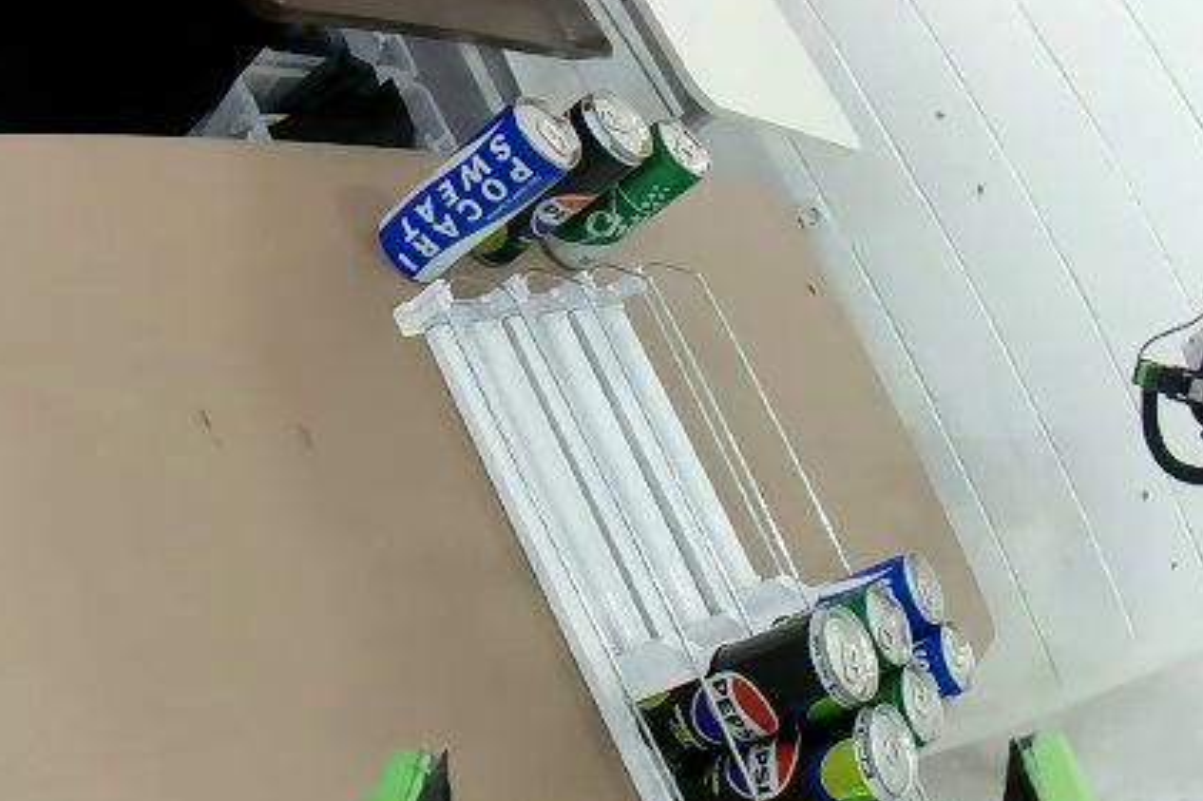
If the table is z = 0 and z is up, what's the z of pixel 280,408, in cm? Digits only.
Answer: 0.0
